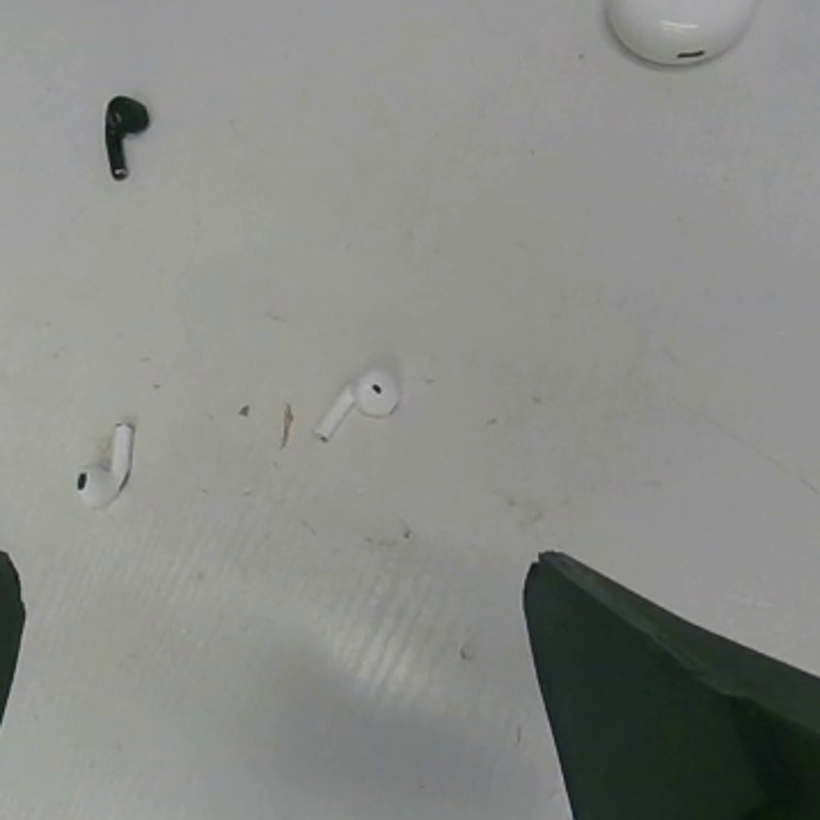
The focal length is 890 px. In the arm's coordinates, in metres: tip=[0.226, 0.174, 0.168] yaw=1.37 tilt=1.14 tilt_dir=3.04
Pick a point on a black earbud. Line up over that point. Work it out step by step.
Black earbud: pixel (129, 117)
Spot straight below the gripper: (371, 631)
Offset right in the picture ~ -0.091 m
Offset up in the picture ~ 0.200 m
Picture right, in the arm's axes = (cos(yaw), sin(yaw)) = (cos(1.37), sin(1.37)) = (0.199, 0.980)
Picture up, in the arm's axes = (-sin(yaw), cos(yaw)) = (-0.980, 0.199)
Move = offset right * picture right + offset up * picture up = -0.091 * (0.199, 0.980) + 0.200 * (-0.980, 0.199) = (-0.214, -0.049) m
New position = tip + move = (0.226, 0.174) + (-0.214, -0.049) = (0.012, 0.125) m
Length of the move = sqrt((-0.214)**2 + (-0.049)**2) = 0.220 m
Already lined up (within 0.02 m)? 0.220 >= 0.02, so no
